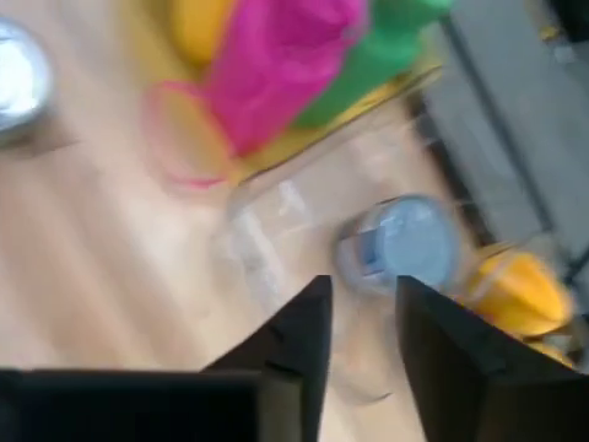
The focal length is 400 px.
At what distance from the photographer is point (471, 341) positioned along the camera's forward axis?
65 millimetres

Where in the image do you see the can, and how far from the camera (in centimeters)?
(406, 243), 34.3 centimeters

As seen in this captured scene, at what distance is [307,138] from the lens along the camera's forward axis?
1.275 ft

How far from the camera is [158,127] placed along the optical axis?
0.337 metres

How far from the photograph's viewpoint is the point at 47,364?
279mm

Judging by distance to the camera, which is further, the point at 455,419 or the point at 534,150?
the point at 534,150

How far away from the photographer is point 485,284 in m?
0.338

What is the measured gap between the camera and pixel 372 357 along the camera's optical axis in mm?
379

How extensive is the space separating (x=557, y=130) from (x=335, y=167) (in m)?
2.166

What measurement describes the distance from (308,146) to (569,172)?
2178 millimetres

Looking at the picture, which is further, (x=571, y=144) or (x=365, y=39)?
(x=571, y=144)

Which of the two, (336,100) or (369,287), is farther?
(369,287)

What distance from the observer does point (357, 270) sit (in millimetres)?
347

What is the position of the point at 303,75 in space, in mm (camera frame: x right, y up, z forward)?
(6, 87, 240)

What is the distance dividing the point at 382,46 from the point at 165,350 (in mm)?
271

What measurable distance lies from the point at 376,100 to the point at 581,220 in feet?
6.872

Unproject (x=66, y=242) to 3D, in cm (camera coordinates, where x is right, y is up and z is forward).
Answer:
(-16.1, -1.5, 29.7)

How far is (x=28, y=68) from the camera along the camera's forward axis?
0.900 feet
